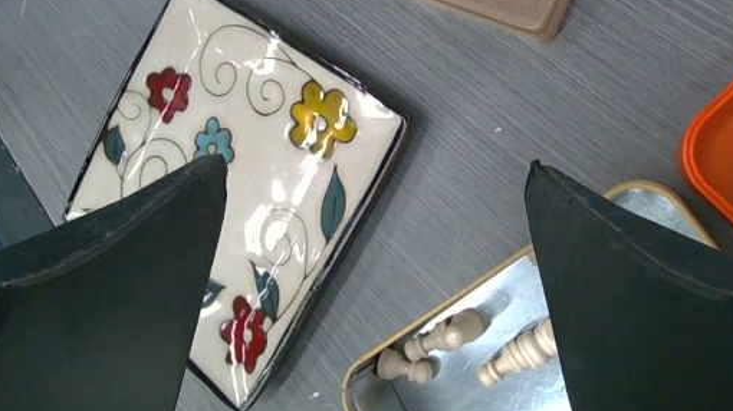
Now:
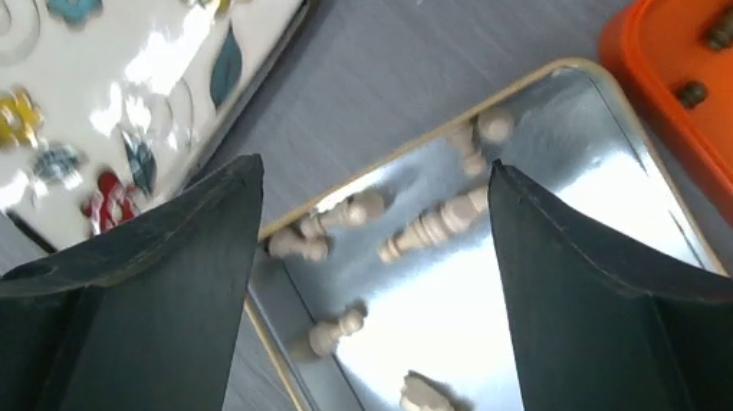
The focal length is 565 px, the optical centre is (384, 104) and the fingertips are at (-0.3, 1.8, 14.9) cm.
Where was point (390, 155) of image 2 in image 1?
[482, 278]
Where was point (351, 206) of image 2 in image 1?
[449, 327]
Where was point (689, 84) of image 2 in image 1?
out of view
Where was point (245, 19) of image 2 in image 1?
[346, 160]
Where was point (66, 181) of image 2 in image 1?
[208, 308]
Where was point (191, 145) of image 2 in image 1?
[307, 273]
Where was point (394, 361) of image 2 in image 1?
out of view
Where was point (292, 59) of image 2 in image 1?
[389, 192]
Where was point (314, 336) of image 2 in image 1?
out of view
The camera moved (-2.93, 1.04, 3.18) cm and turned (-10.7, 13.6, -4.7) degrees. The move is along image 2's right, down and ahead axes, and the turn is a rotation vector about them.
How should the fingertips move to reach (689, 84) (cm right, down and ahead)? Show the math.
Match in image 1: out of view, so can't triangulate
Estimated depth ≈ 25.2 cm
Right of the camera = (x - centre x) × depth / focal length = (689 - 384) × 25.2 / 565 = 13.6 cm
Down from the camera = (y - centre y) × depth / focal length = (84 - 104) × 25.2 / 565 = -0.9 cm
Offset = (right, down, depth) - fingertips = (13.6, -0.9, 25.2) - (-0.3, 1.8, 14.9) = (13.9, -2.7, 10.3) cm
Is that point where the fingertips would close? no
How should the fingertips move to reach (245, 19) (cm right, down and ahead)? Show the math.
Match in image 1: (346, 160)
Lens distortion: small
Corrected for the turn = (346, 160) rotated by (10.7, -13.6, 4.7) degrees = (206, 45)
Shift in x = 206 - 245 = -39 px
Pixels from centre = 206 - 384 = -178 px
Depth = (focal length × move right - pixels from centre × move ahead) / shift = (565 × (-2.93) - (-178) × 3.18) / (-39) = (-1655.45 - (-566.04)) / (-39) = -1089.41 / (-39) = 27.9 cm
Right of the camera = (x - centre x) × depth / focal length = (245 - 384) × 27.9 / 565 = -6.9 cm
Down from the camera = (y - centre y) × depth / focal length = (19 - 104) × 27.9 / 565 = -4.2 cm
Offset = (right, down, depth) - fingertips = (-6.9, -4.2, 27.9) - (-0.3, 1.8, 14.9) = (-6.6, -6.0, 13.0) cm
Is that point where the fingertips would close? no
